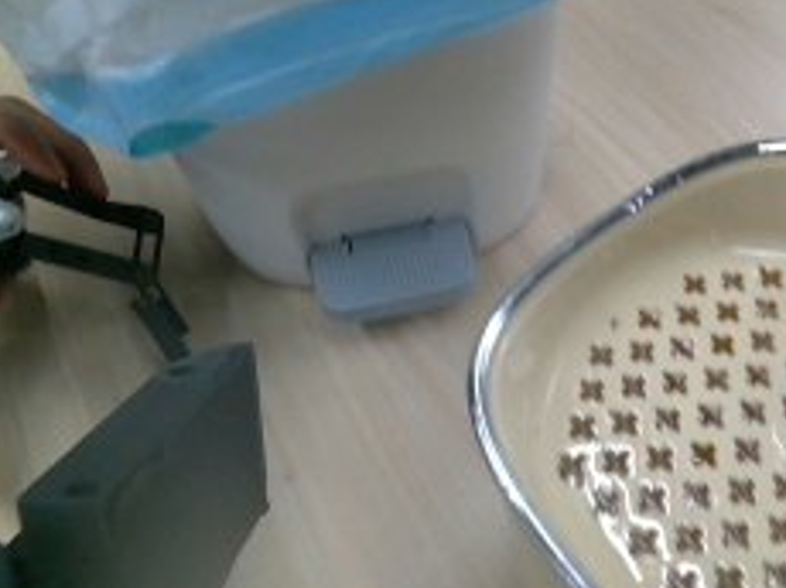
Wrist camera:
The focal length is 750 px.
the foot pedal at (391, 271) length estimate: 0.07 metres.
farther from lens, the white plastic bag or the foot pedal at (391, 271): The foot pedal.
